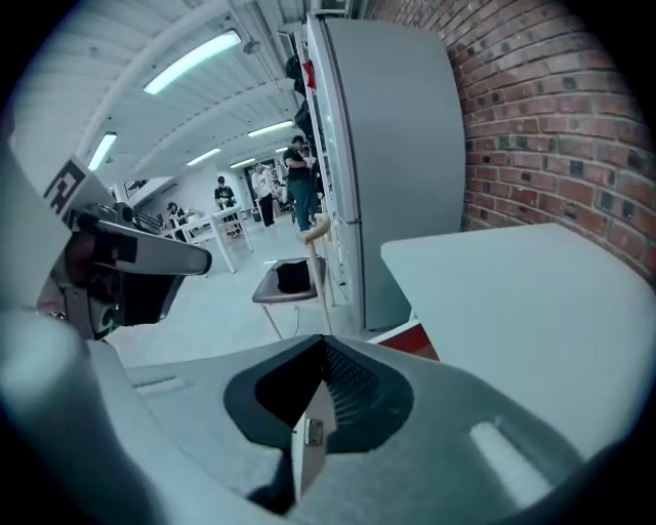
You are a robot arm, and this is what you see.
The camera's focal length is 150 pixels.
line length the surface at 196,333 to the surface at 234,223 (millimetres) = 1702
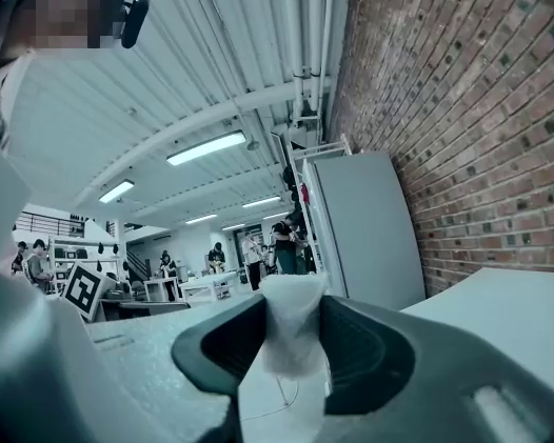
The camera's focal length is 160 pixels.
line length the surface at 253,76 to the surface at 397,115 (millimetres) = 1650
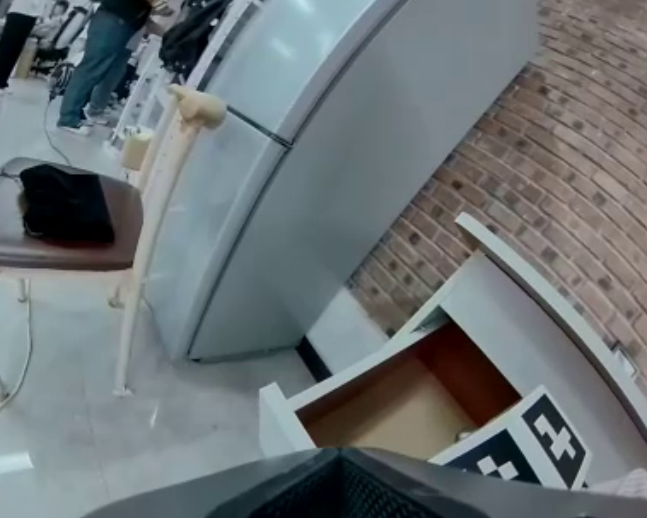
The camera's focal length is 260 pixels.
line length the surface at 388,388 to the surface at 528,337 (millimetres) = 205
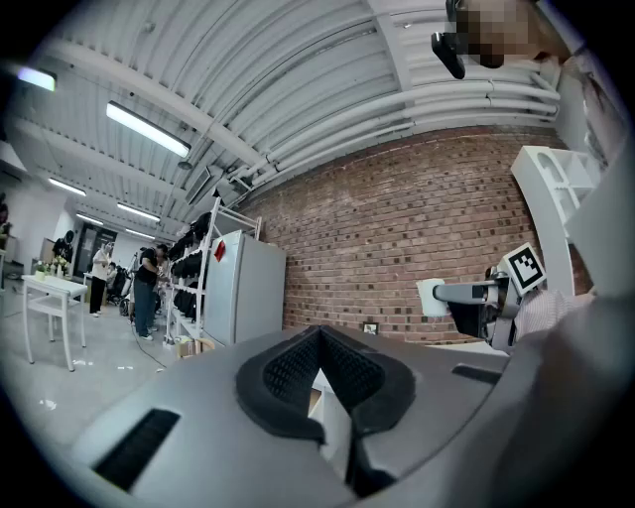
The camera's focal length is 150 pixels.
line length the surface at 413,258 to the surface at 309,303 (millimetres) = 923
